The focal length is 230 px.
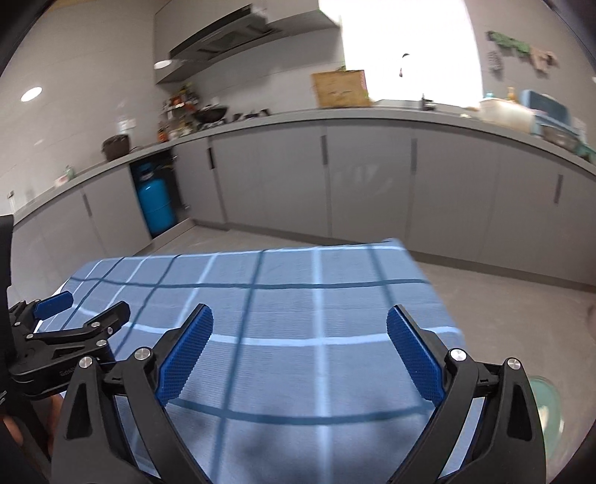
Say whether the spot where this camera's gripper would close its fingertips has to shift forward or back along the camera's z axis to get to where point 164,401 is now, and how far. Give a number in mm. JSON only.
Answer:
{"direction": "back", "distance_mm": 75}

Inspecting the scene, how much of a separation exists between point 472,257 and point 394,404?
1.130 m

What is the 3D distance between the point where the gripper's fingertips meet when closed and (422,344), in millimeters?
72

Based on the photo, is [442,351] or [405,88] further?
[405,88]

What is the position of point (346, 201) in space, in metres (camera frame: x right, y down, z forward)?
(0.249, -0.223, 1.175)

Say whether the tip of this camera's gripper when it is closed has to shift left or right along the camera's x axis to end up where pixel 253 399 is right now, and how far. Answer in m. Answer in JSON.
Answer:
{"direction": "left", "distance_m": 0.051}

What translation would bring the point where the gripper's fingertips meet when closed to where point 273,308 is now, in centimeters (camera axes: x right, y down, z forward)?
(-3.9, 5.9, 20.3)

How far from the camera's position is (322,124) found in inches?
40.01

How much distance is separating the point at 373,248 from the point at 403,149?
0.711 m

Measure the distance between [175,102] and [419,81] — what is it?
2.173m

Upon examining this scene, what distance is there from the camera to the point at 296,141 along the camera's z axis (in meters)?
1.123

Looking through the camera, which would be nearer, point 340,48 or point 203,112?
point 340,48

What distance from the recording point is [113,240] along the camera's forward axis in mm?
1253

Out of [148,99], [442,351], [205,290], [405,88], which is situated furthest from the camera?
[148,99]

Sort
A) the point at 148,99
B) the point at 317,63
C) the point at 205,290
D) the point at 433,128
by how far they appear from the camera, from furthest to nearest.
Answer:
1. the point at 148,99
2. the point at 317,63
3. the point at 433,128
4. the point at 205,290

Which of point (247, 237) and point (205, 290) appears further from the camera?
point (247, 237)

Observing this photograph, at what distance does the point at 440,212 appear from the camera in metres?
0.954

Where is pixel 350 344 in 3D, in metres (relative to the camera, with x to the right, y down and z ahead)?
(0.065, 0.126, 0.264)

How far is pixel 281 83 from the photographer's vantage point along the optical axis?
4.936ft

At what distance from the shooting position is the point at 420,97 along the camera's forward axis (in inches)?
41.86

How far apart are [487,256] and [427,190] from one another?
506mm

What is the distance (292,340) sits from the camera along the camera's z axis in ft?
0.924

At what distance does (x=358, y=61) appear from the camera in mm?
1185

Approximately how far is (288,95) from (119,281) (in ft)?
5.644

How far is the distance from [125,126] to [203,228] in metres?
1.338

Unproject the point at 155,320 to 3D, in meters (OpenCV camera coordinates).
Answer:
(-0.241, 0.128, 0.318)

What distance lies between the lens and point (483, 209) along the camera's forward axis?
82.3cm
